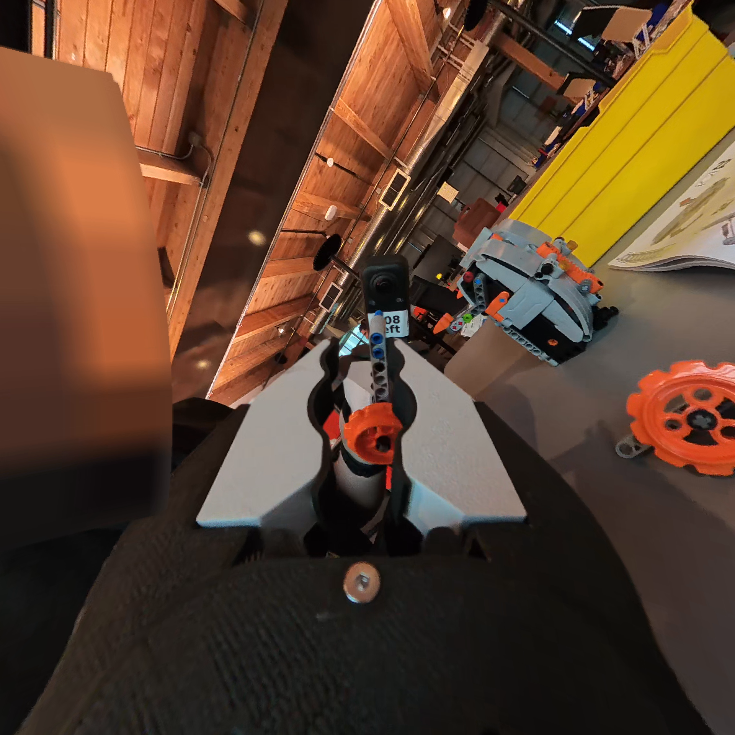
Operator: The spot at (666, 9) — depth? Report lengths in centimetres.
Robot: 216.6 cm
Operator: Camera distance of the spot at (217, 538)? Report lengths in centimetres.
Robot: 6.0 cm
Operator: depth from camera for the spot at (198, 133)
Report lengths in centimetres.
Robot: 279.0 cm
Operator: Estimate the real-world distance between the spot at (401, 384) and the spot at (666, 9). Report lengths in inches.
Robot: 152.3 in
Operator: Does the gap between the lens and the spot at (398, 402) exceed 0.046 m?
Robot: yep
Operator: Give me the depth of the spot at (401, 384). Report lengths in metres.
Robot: 0.103 m
